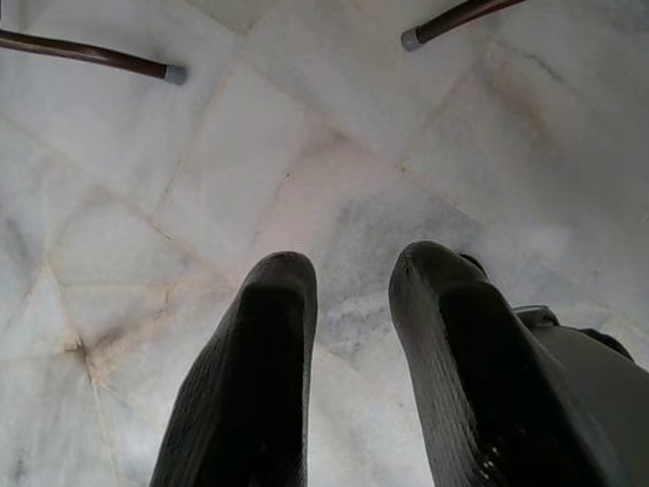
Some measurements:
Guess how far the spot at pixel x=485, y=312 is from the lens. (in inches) 2.8 inches
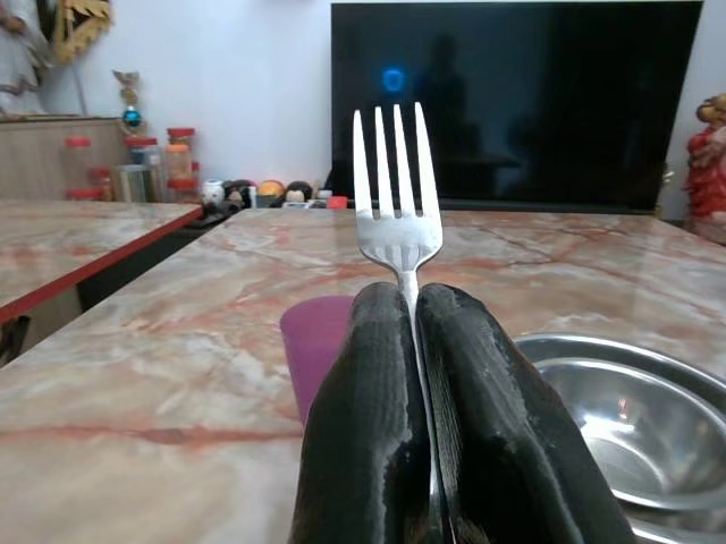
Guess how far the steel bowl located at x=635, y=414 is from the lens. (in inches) 11.2 inches
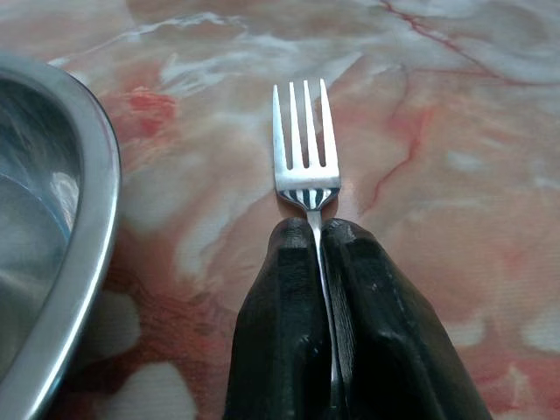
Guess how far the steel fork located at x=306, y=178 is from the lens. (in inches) 5.2 inches
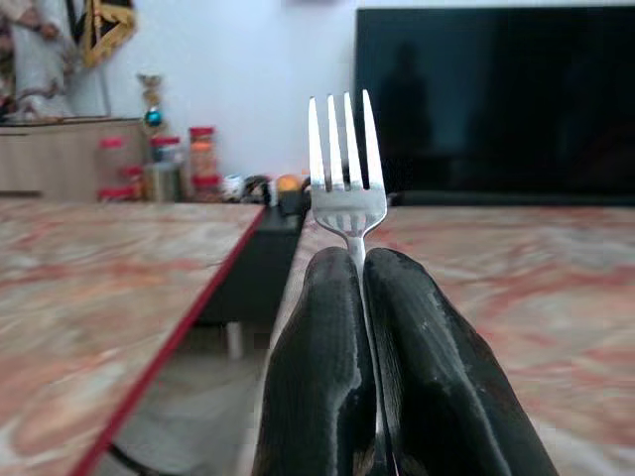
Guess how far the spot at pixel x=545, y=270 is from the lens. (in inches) 20.8 inches
